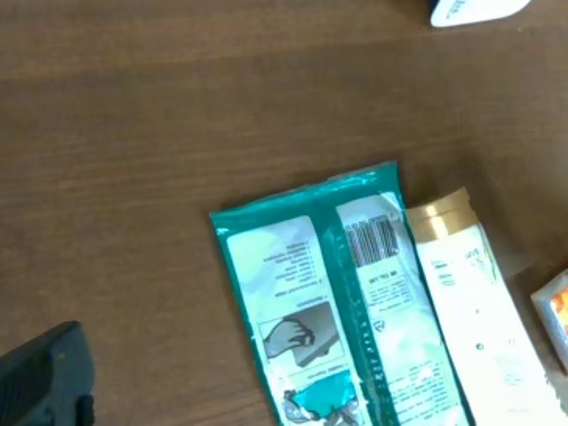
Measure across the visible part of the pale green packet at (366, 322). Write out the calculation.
Physical size: about 12.9 cm
Edges: (254, 355), (429, 305)
Size in pixels = sqrt((429 - 254)^2 + (355 - 305)^2) = 182 px
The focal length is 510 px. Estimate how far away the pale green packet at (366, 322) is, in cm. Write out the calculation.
Distance = focal length * physical size / size in pixels = 510 * 12.9 / 182 = 36.1 cm
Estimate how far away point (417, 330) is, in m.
0.368
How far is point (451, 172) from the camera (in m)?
0.409
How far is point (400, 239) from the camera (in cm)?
37.4
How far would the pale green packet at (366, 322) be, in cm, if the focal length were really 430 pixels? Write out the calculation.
Distance = focal length * physical size / size in pixels = 430 * 12.9 / 182 = 30.5 cm
